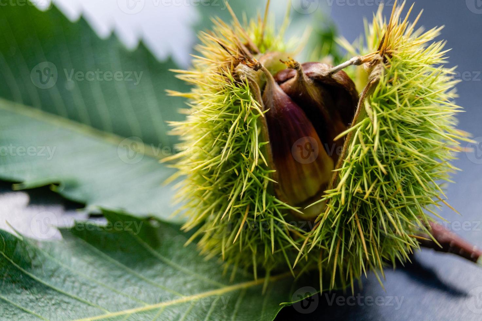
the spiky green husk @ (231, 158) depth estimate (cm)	13.3
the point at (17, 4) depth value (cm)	17.7
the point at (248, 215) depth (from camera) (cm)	13.6
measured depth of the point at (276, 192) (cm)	13.4
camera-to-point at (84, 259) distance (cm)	14.9
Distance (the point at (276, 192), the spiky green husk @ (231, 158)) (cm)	1.3
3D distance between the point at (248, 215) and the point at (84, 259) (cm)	4.6
